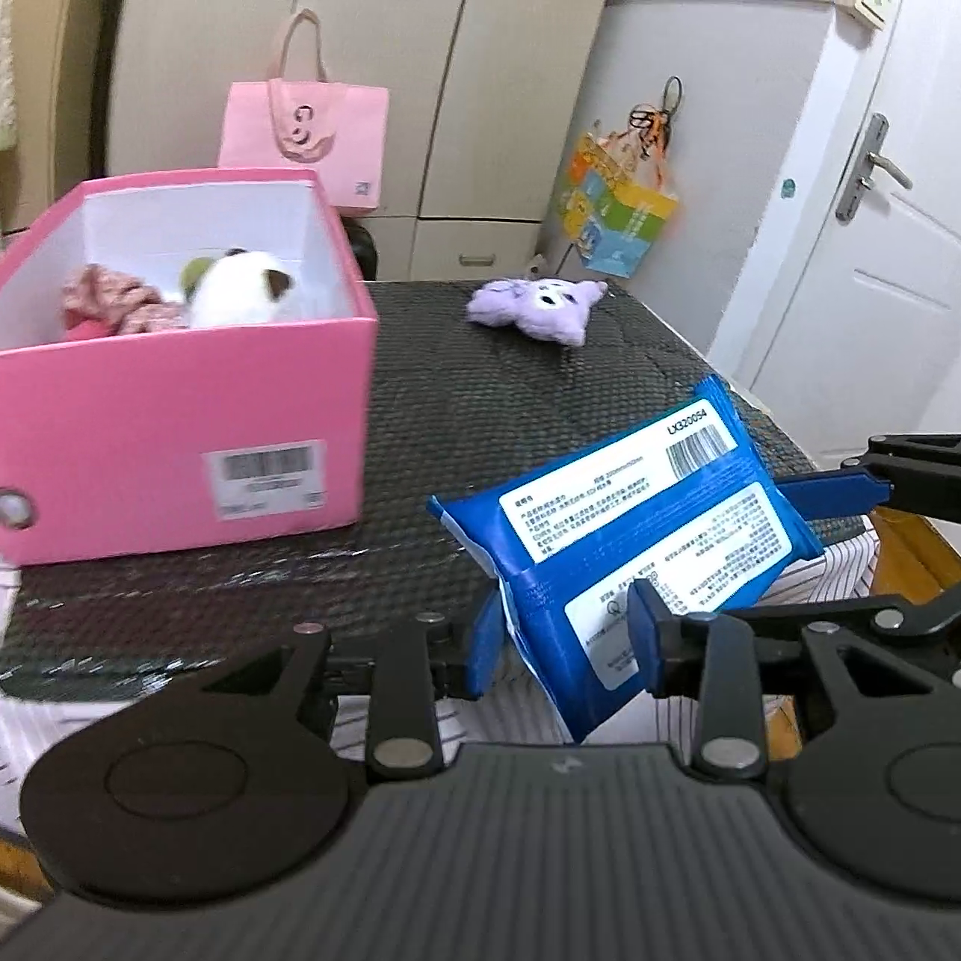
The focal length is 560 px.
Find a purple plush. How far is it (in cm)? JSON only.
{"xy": [538, 306], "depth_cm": 43.5}
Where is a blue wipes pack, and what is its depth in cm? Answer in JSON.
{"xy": [630, 552], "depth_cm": 17.4}
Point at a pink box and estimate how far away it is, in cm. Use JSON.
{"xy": [153, 418], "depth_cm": 16.3}
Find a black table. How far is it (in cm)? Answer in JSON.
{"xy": [436, 418], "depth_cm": 34.1}
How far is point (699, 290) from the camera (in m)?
0.95
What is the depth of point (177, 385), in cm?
16.2
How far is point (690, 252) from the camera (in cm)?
94.9
